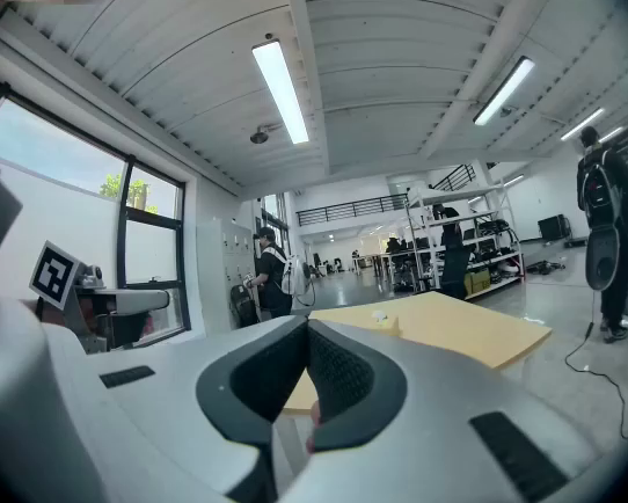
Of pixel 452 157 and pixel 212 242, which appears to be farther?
pixel 452 157

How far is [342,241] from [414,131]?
3650mm

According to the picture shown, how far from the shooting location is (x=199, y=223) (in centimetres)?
217.2

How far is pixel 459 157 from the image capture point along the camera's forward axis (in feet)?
8.621

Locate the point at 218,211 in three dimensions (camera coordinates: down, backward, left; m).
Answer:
(-0.635, -2.624, 1.576)

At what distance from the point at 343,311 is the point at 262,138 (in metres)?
1.772

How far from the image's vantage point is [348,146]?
243.5cm

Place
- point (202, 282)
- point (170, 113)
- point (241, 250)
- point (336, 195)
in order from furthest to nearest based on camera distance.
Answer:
point (336, 195) > point (241, 250) > point (202, 282) > point (170, 113)

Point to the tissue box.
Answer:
(385, 316)

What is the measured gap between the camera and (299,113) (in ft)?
4.303

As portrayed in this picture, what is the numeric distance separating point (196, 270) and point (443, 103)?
3.921 m

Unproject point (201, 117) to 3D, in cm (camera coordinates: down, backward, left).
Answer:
(-142.6, -138.8, 124.2)

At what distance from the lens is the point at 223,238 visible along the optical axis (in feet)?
6.756

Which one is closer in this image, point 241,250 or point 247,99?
point 247,99

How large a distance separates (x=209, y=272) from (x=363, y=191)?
4509 mm

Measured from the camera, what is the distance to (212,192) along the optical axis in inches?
98.32

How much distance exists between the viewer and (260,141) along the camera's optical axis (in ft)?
5.137

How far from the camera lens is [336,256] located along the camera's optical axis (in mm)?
5370
